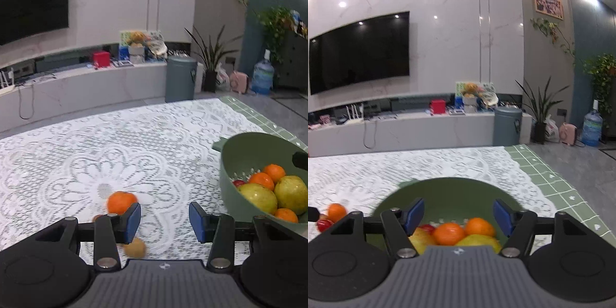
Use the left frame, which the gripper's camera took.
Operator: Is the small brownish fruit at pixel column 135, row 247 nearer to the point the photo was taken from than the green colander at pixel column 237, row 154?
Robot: yes
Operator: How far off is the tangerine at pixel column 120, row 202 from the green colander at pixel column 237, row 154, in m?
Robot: I'd say 0.210 metres.
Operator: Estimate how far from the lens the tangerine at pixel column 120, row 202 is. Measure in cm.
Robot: The tangerine at pixel column 120, row 202 sits about 24.5 centimetres away.
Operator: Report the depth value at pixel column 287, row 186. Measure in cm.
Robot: Depth: 24.6 centimetres.
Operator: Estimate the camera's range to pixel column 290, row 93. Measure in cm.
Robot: Estimated at 243.1 centimetres.
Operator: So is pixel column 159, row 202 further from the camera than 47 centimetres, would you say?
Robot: no
